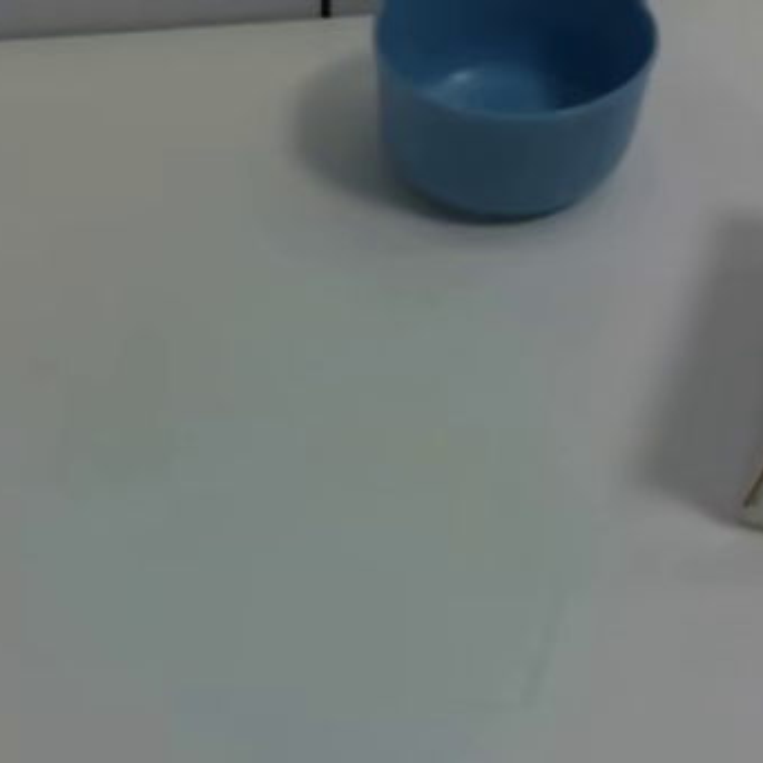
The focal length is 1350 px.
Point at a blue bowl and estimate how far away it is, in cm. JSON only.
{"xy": [545, 94], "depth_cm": 60.0}
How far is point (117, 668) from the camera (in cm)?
43.0
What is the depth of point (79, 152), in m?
0.613
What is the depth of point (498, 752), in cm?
40.6
